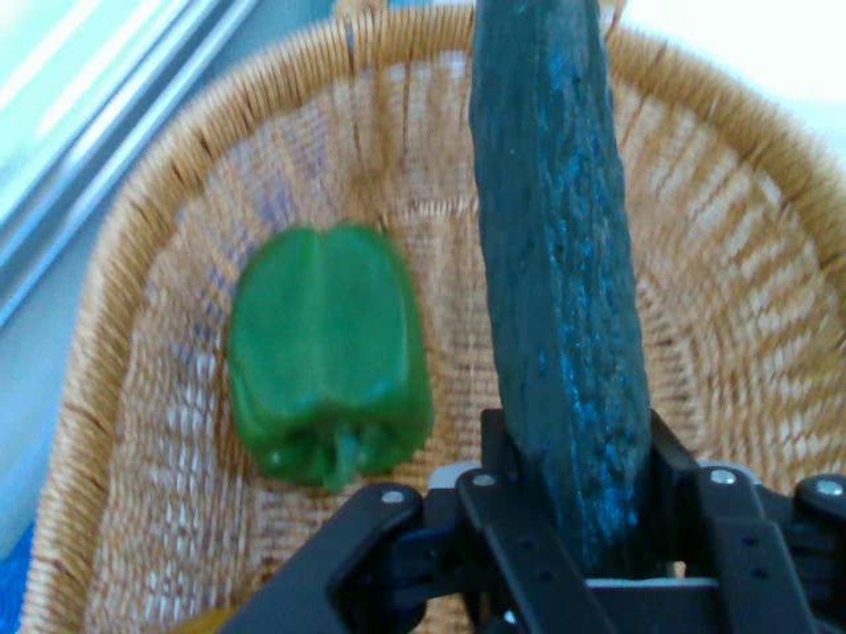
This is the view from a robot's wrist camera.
Edge to edge, the pepper at (328,354) spans 2.4 in.
The camera sees the basket at (742,200) at a depth of 12.1 in.
The direct distance between the cucumber at (563,264) and the basket at (742,200) works out to 7.6 in.
The physical length of the pepper at (328,354) comes to roughly 3.5 in.
